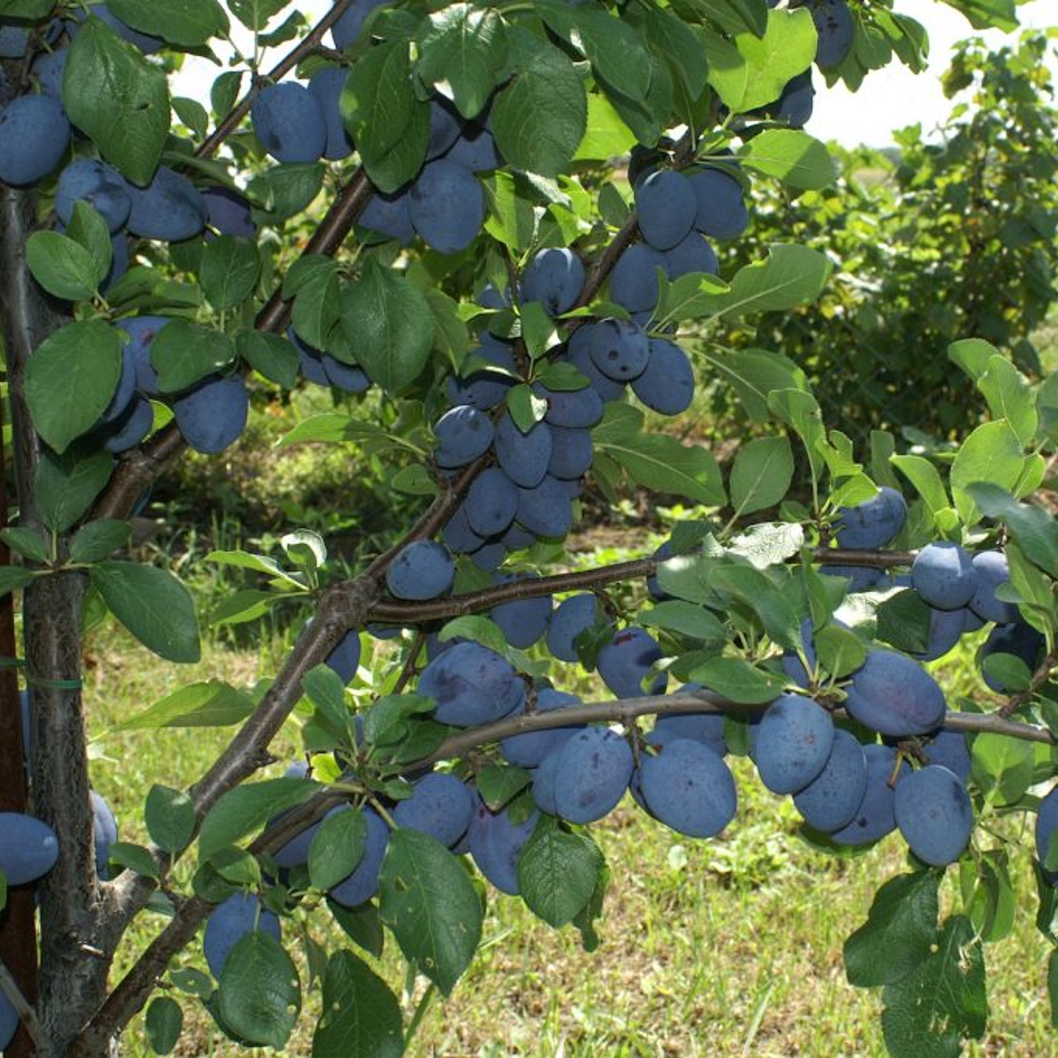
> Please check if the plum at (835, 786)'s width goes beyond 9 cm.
No.
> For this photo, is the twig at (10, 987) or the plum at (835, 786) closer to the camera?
plum
